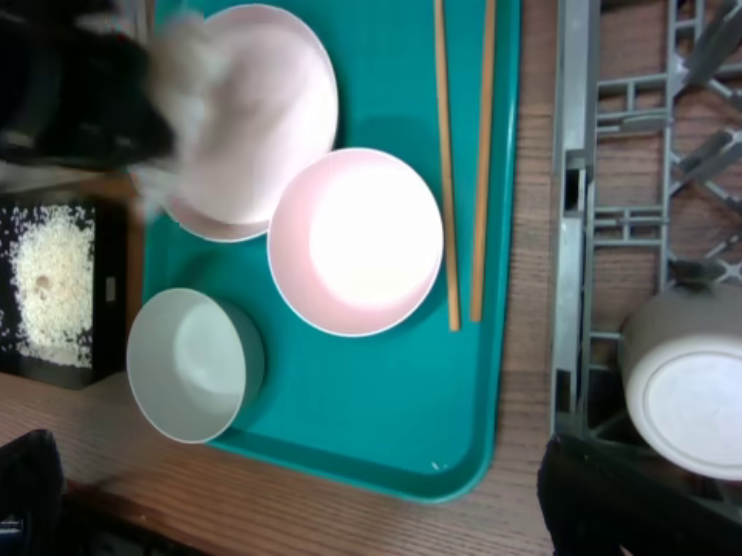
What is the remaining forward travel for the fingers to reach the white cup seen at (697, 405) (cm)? 7.8 centimeters
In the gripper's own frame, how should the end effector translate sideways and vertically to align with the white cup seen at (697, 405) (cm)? 14.9 centimeters to the right, 5.0 centimeters down
